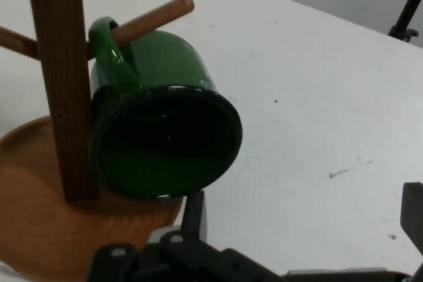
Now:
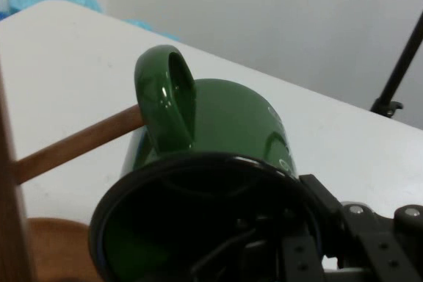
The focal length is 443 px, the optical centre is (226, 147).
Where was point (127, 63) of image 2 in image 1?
out of view
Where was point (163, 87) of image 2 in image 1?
moved
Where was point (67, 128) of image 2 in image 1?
hidden
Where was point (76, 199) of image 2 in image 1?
hidden
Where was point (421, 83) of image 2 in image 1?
out of view
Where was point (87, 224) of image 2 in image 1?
hidden
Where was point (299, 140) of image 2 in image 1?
[315, 58]
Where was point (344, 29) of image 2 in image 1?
out of view
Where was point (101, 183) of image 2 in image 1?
hidden
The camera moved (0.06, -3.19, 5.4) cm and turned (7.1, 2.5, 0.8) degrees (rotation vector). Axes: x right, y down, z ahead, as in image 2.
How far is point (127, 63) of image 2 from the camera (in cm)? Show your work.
Same point in image 1: out of view, so can't triangulate
Estimated depth ≈ 52.5 cm
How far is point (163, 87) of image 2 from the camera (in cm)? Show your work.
Same point in image 1: it moved, so can't triangulate
Estimated depth ≈ 14.3 cm
